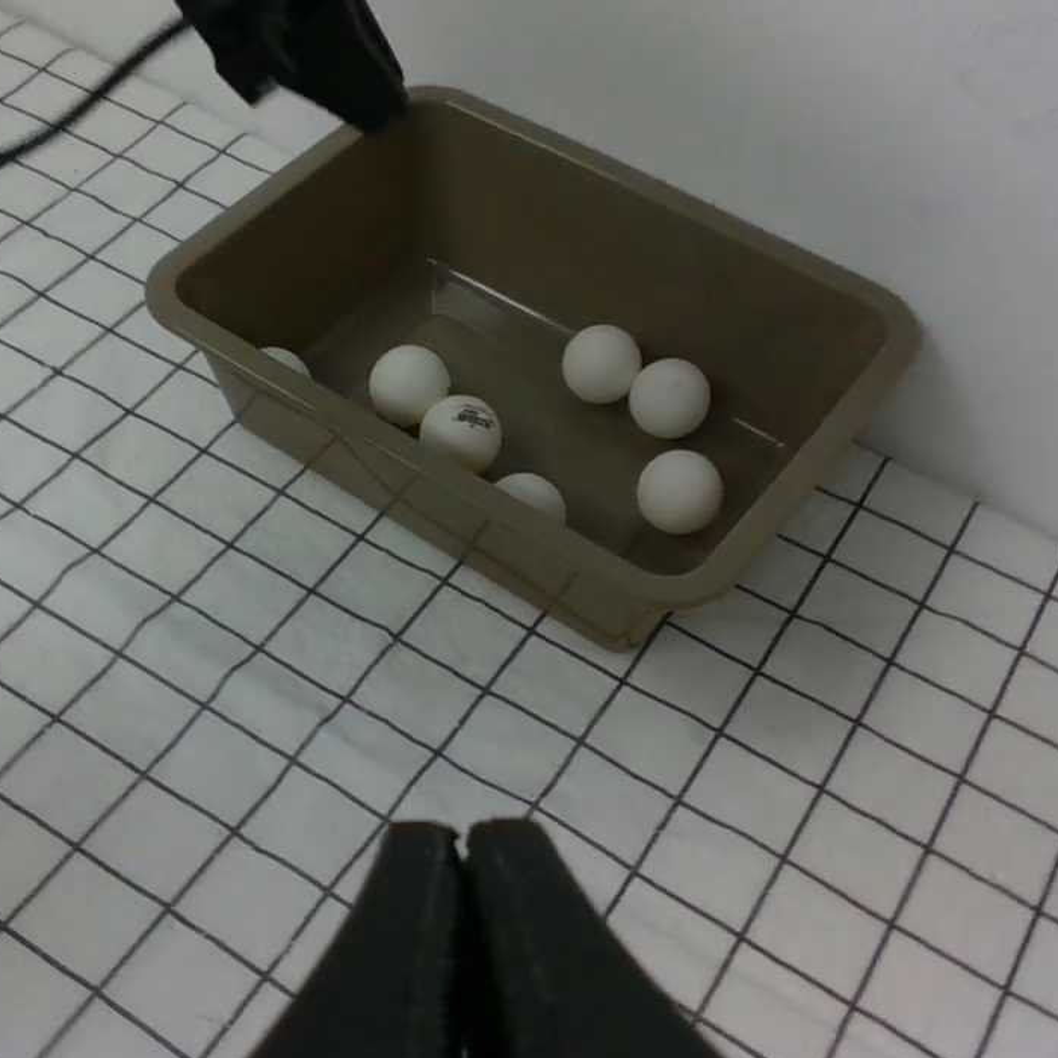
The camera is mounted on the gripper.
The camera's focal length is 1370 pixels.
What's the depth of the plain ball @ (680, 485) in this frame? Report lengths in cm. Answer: 64.6 cm
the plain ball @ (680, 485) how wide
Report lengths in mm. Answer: 40 mm
